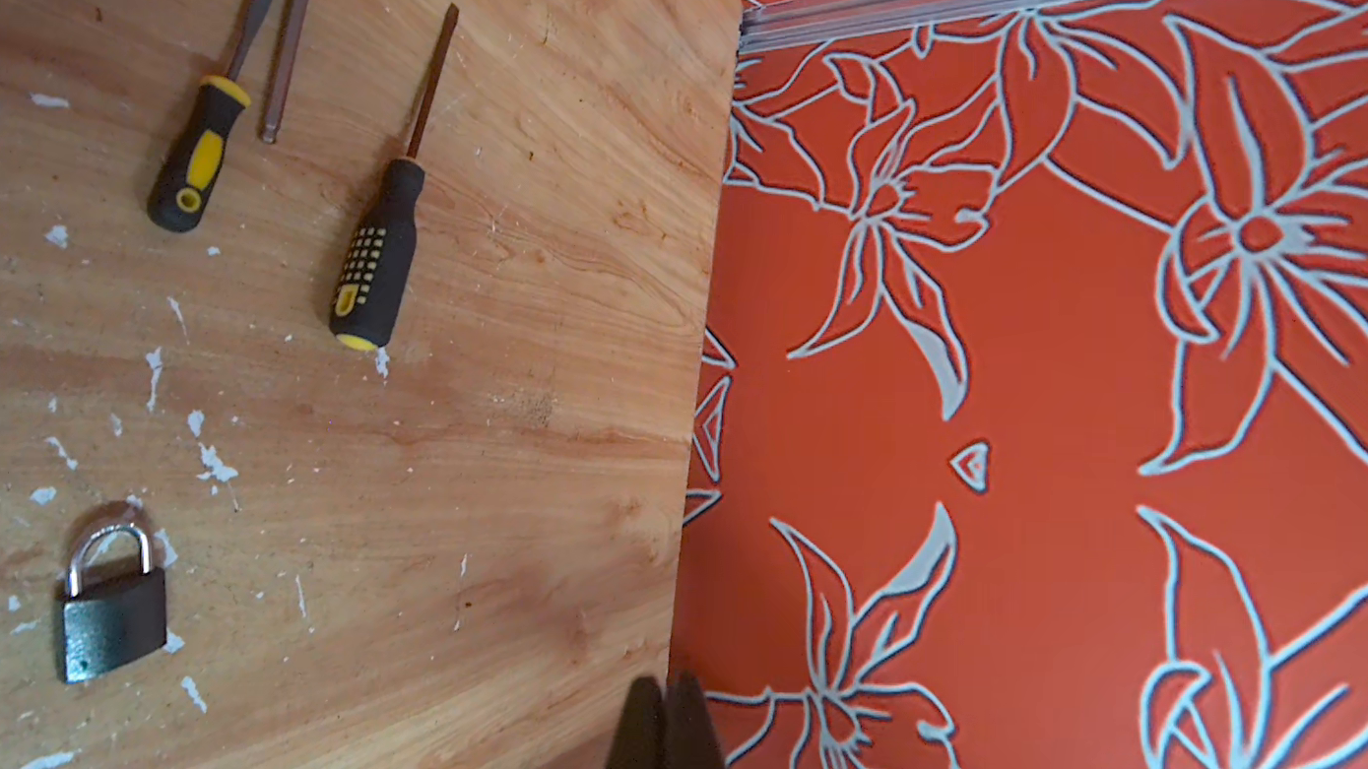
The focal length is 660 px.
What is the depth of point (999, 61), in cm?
65.8
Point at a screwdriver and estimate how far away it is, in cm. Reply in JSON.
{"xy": [377, 265], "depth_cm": 31.7}
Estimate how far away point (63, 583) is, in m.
0.240
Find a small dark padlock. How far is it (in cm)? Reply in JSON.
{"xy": [114, 621], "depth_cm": 24.4}
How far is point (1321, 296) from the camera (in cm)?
51.1
